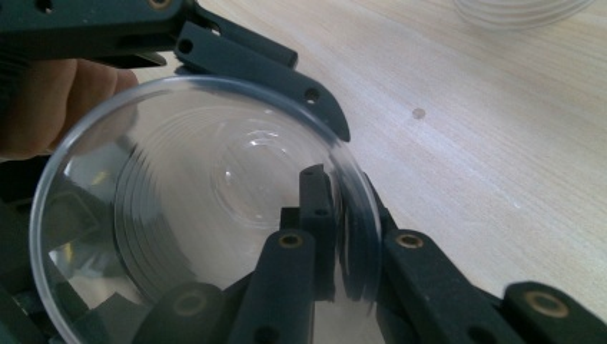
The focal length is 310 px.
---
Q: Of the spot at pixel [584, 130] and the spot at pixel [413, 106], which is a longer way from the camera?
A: the spot at pixel [413, 106]
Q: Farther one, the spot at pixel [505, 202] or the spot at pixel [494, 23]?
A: the spot at pixel [494, 23]
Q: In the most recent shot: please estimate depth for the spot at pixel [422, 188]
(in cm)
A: 14.4 centimeters
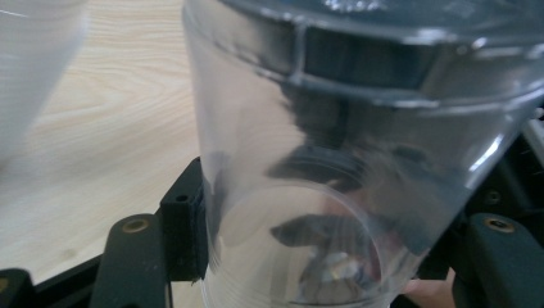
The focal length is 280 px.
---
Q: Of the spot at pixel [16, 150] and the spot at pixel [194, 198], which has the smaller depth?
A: the spot at pixel [194, 198]
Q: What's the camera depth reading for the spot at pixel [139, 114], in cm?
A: 23.2 centimeters
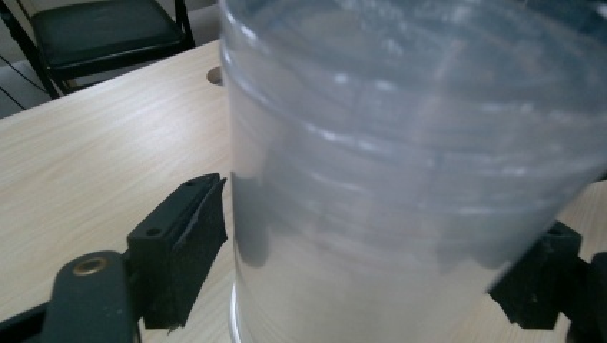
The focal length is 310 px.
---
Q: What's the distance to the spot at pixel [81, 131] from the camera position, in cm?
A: 29.5 centimeters
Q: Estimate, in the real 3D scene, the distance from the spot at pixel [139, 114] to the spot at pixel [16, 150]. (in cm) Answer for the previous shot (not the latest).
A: 9.0 centimeters
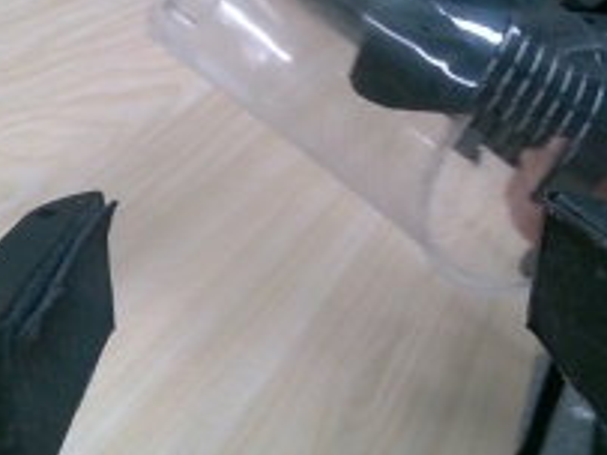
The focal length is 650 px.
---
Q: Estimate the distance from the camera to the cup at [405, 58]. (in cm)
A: 13.8 centimeters
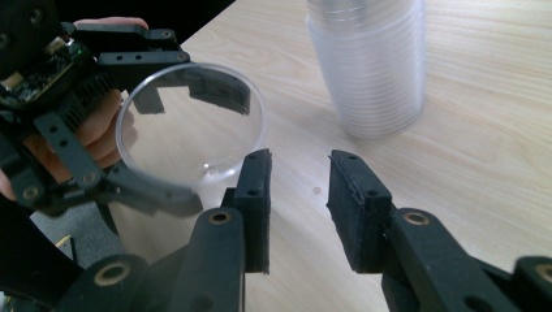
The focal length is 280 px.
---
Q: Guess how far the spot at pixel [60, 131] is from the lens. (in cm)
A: 13.1 centimeters
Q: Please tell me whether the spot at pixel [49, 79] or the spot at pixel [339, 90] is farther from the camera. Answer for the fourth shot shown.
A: the spot at pixel [49, 79]
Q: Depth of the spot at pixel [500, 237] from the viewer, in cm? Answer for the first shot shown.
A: 12.4 centimeters
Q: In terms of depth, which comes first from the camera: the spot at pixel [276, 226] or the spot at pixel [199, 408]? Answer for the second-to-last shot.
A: the spot at pixel [199, 408]
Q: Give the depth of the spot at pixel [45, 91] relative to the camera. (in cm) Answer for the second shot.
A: 18.0 centimeters
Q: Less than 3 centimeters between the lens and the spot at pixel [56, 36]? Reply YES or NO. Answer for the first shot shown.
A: NO
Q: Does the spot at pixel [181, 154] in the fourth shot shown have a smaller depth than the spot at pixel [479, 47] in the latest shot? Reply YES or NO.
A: NO
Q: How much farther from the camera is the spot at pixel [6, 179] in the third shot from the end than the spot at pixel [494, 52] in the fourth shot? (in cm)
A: 10.9 centimeters
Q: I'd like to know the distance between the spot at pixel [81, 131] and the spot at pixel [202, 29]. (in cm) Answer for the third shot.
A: 149.2 centimeters
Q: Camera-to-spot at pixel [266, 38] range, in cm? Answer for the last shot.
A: 39.0 centimeters
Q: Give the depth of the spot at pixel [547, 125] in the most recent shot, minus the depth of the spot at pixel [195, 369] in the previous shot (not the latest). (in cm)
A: -6.6 centimeters
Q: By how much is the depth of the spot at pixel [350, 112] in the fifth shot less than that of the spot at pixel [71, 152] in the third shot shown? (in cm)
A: 6.3 centimeters
